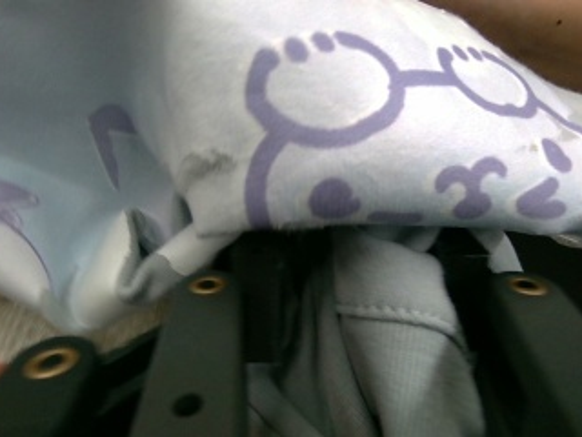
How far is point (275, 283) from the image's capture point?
7.4 cm

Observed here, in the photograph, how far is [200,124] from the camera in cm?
7.1

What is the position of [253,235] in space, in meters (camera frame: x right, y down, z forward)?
(-0.007, 0.003, 0.080)

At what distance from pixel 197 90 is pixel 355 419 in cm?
6.5

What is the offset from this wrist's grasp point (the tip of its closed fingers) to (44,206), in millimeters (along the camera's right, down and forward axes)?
(-84, -11, 3)

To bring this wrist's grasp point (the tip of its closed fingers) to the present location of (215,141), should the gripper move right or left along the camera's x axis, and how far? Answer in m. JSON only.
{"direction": "left", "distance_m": 0.026}

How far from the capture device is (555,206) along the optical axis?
7.0cm

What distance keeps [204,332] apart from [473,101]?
61 mm

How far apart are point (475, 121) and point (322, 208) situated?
31mm

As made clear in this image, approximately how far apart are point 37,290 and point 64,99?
5.3 cm

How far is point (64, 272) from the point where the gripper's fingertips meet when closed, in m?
0.077

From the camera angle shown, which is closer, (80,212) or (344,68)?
(344,68)

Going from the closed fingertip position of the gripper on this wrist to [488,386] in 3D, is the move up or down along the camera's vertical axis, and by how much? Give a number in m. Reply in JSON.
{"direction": "down", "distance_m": 0.022}

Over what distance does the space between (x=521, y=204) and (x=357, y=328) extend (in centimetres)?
3.6

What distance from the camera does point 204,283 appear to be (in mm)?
76

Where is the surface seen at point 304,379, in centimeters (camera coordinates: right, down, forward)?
(0.3, 3.3, 8.0)

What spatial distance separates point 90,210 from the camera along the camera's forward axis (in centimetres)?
12.0

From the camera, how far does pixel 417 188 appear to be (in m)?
0.064

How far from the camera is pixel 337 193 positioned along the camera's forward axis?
0.211 ft

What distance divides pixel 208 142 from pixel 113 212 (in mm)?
65

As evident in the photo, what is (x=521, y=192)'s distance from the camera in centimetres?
6.7

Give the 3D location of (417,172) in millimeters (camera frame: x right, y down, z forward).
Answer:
(20, -7, 63)

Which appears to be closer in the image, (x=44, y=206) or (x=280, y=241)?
(x=280, y=241)

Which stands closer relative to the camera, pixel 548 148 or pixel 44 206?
pixel 548 148

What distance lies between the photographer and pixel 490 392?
2.64 inches
